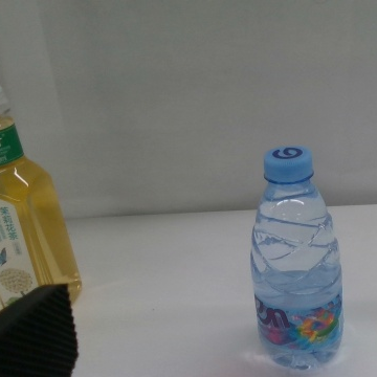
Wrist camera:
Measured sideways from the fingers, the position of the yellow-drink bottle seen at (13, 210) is eight inches to the left.
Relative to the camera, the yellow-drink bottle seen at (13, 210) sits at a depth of fifteen inches.
